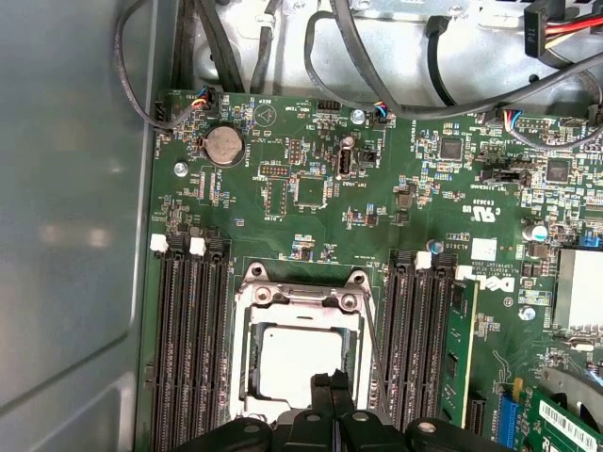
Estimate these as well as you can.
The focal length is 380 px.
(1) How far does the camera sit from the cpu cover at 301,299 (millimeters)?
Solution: 200
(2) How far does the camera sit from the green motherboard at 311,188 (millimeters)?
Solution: 203
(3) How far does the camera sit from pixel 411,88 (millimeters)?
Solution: 213
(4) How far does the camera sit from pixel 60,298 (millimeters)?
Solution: 141
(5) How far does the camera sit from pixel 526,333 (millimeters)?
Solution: 202
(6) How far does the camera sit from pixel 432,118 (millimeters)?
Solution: 193
